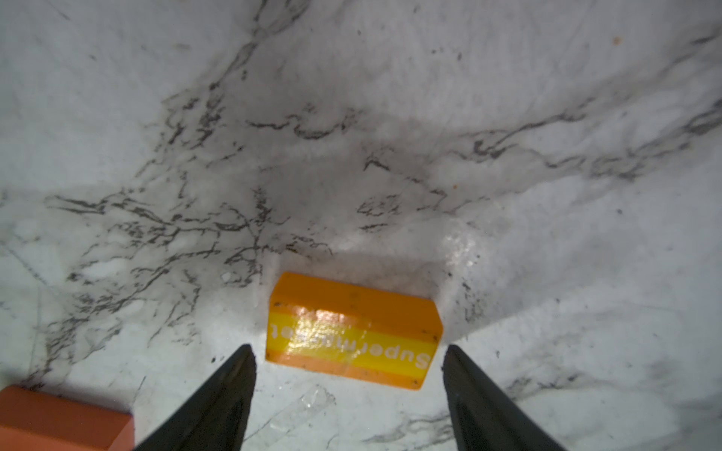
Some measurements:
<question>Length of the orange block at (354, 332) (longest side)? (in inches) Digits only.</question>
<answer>2.2</answer>
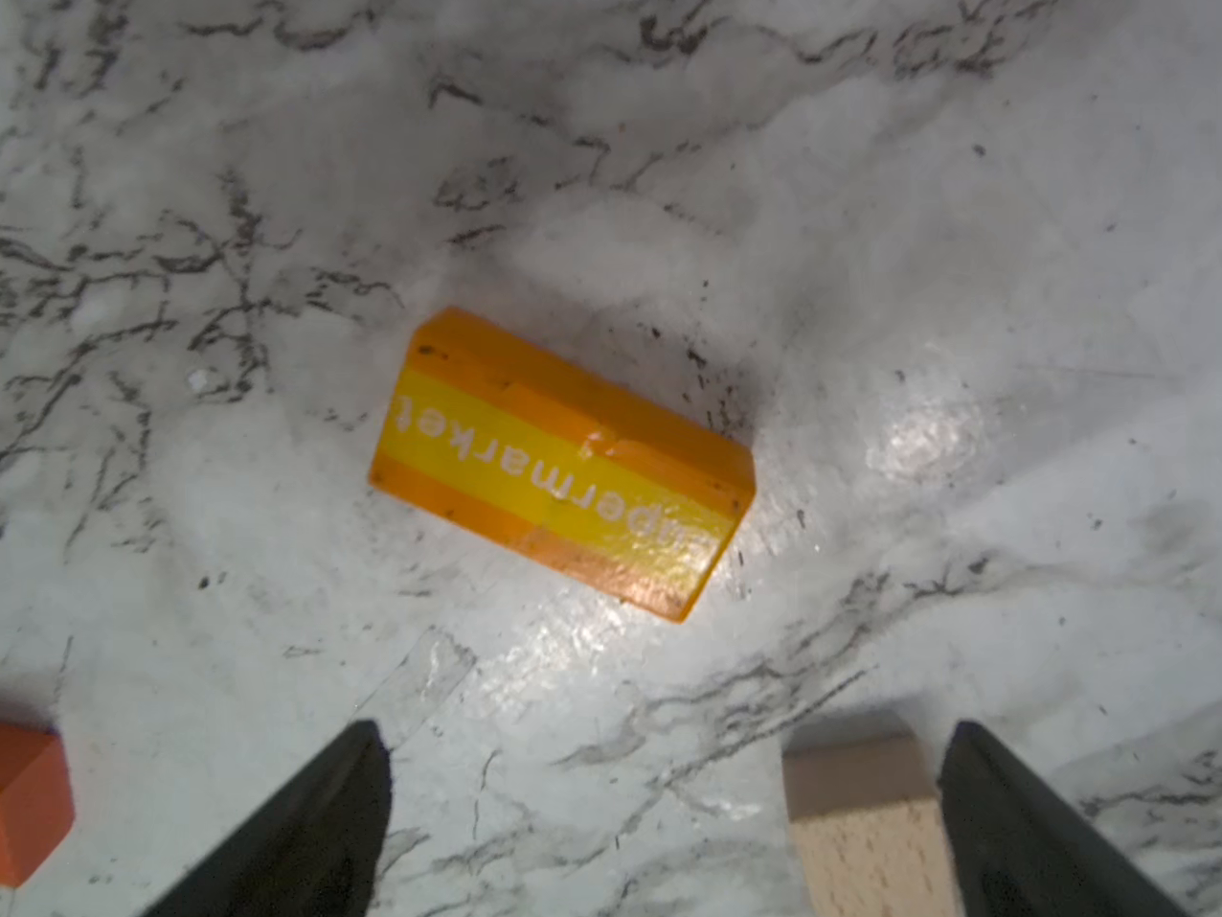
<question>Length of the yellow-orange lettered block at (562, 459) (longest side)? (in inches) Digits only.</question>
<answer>2.2</answer>
